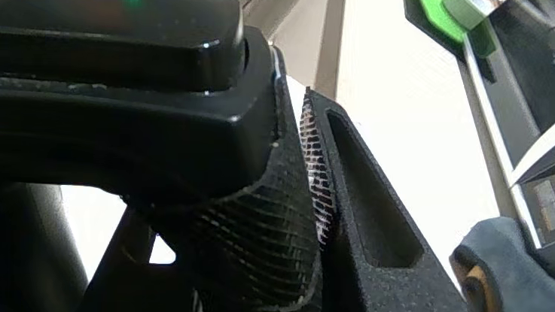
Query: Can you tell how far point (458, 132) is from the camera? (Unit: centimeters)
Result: Around 71.6 centimeters.
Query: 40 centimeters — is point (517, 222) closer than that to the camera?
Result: No.
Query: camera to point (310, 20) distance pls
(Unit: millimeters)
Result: Around 1034 millimeters.
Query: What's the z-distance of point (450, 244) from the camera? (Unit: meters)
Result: Around 0.542 meters.
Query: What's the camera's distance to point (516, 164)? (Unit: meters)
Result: Around 0.650 meters.
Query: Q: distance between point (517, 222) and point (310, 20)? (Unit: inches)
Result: Around 23.1 inches.
